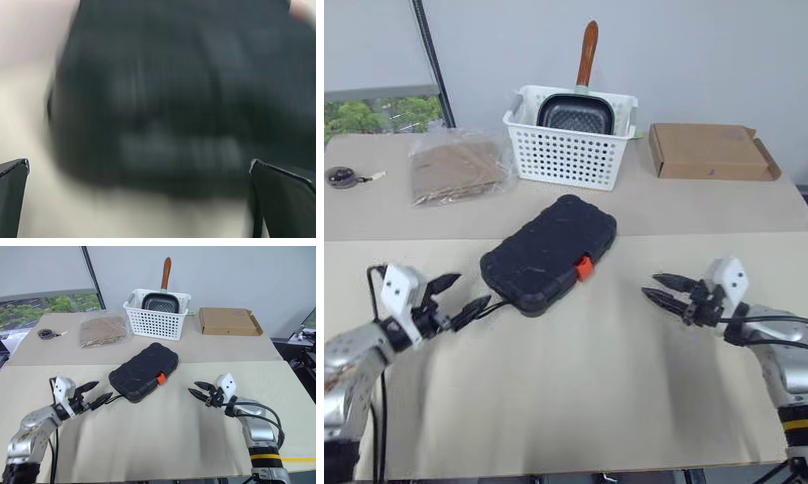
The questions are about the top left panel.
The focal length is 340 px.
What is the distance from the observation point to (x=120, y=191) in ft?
0.49

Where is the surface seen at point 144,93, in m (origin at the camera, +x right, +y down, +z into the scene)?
(-0.005, -0.009, 0.128)

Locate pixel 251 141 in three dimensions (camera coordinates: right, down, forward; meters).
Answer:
(0.038, 0.010, 0.144)

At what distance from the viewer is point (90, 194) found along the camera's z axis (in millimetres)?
146

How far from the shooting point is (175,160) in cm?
13.8

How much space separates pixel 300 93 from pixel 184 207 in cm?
6.5

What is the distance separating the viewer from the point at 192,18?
0.564 ft

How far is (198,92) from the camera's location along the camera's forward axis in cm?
13.2

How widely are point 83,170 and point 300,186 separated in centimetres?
9.3

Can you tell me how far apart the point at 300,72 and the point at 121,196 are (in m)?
0.09

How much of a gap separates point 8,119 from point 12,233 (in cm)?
10.4

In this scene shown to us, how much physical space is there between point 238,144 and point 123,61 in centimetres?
5.8

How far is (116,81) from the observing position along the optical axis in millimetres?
129

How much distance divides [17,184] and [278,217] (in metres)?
0.07

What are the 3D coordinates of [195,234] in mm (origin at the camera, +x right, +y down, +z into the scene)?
(16, 49, 140)

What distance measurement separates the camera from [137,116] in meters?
0.13

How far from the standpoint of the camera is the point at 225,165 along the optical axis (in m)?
0.14

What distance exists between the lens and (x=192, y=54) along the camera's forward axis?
14.4 cm
